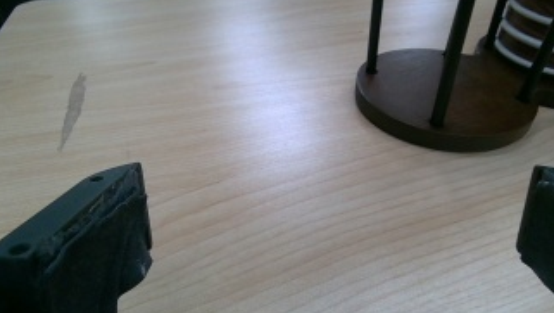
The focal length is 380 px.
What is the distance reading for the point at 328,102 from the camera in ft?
0.790

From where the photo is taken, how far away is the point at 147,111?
237 millimetres

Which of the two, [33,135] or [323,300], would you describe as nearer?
[323,300]

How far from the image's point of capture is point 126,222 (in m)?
0.080

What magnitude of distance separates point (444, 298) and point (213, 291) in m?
0.085

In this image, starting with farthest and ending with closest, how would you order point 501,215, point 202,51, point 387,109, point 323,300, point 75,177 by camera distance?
1. point 202,51
2. point 387,109
3. point 75,177
4. point 501,215
5. point 323,300

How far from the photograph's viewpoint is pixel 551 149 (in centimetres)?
19.7

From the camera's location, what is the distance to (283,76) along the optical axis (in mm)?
268

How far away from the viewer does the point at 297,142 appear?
0.683 feet

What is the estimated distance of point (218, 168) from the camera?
194mm

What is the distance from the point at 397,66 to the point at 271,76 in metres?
0.087

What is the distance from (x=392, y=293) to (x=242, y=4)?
0.342m

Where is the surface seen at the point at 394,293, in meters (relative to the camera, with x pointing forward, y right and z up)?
(0.135, 0.044, -0.051)

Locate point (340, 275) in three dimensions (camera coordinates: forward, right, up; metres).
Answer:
(0.141, 0.025, -0.046)

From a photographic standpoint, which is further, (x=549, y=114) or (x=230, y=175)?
(x=549, y=114)

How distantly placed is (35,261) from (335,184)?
5.54 inches

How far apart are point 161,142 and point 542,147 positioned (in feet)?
0.694

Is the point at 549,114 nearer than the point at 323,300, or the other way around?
the point at 323,300

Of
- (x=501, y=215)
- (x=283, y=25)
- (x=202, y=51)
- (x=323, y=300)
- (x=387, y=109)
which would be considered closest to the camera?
(x=323, y=300)

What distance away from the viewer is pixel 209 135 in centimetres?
21.6

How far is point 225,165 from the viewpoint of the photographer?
195 millimetres

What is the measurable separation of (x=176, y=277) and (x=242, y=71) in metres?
0.171

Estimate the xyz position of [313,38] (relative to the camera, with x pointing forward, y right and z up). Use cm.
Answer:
(32.3, 3.1, 10.0)
